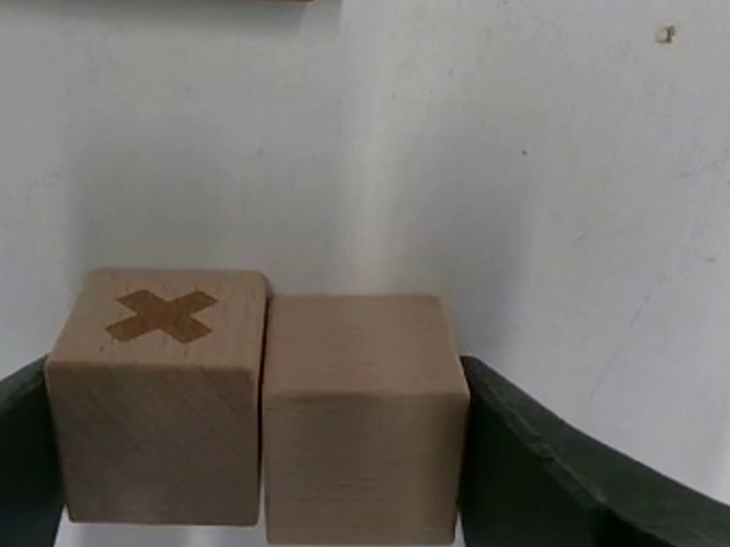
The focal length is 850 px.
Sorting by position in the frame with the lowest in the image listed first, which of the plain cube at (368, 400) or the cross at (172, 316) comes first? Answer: the plain cube
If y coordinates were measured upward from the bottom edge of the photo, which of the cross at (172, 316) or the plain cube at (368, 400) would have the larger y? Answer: the cross
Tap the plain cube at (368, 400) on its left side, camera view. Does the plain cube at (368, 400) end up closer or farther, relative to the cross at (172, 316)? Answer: farther
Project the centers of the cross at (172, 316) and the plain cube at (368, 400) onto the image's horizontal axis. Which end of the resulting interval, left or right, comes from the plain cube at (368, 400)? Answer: right
